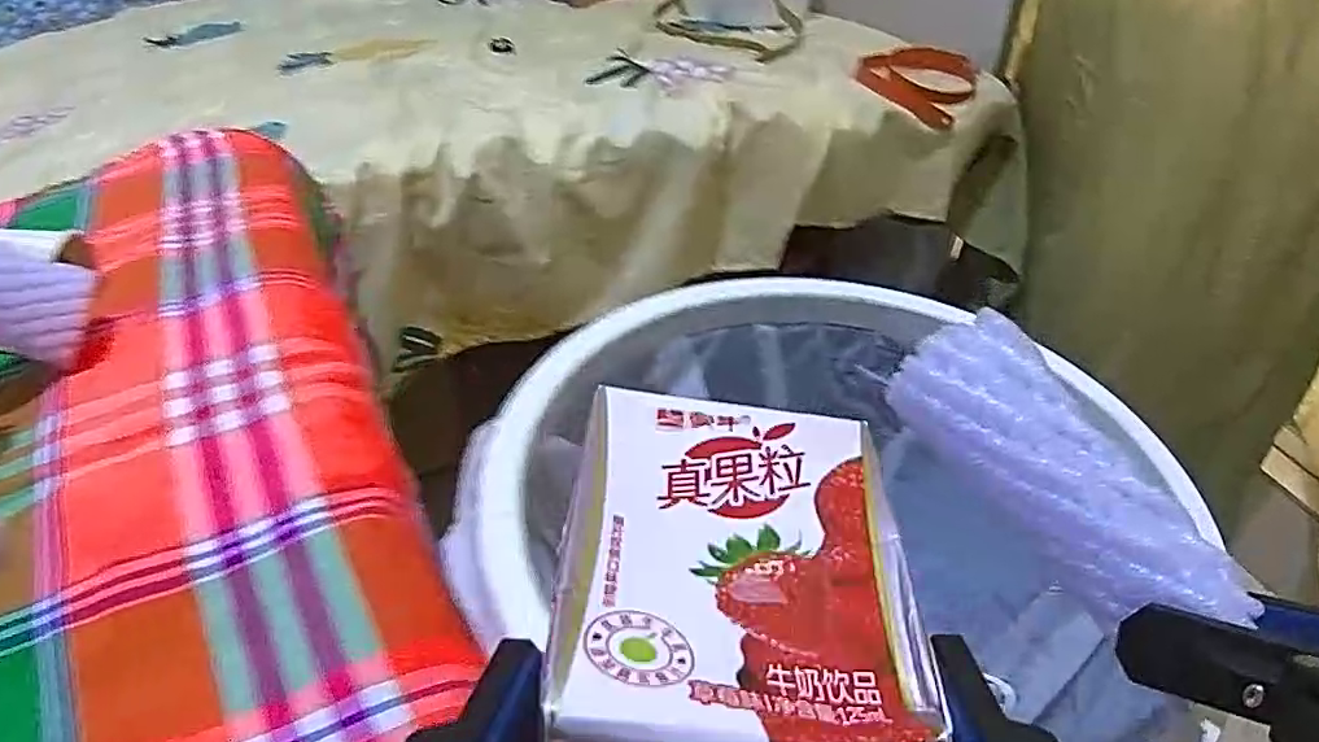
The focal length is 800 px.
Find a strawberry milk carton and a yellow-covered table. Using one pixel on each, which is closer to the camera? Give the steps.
Strawberry milk carton: pixel (739, 590), depth ≈ 10.7 cm
Yellow-covered table: pixel (505, 112), depth ≈ 63.2 cm
Compare the depths: 10.7 < 63.2
Closer to the camera: strawberry milk carton
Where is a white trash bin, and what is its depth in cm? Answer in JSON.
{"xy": [531, 409], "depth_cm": 23.7}
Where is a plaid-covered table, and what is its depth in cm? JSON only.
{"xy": [193, 541], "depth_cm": 18.1}
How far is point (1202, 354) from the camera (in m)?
0.824
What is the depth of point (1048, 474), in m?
0.174
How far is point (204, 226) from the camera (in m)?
0.305
